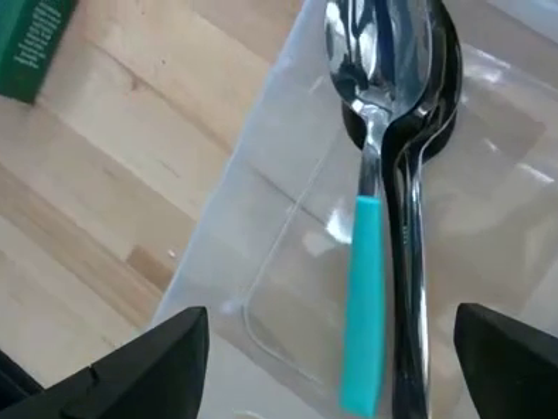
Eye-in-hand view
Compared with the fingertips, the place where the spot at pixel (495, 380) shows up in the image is lower.
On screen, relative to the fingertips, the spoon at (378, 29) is higher.
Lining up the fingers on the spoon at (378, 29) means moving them 1.6cm to the right and 7.2cm up.
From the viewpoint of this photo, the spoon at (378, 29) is 15.5cm away.
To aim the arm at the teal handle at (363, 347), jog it 1.7cm to the right and 5.6cm down.
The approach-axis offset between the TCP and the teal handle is 8.3cm.
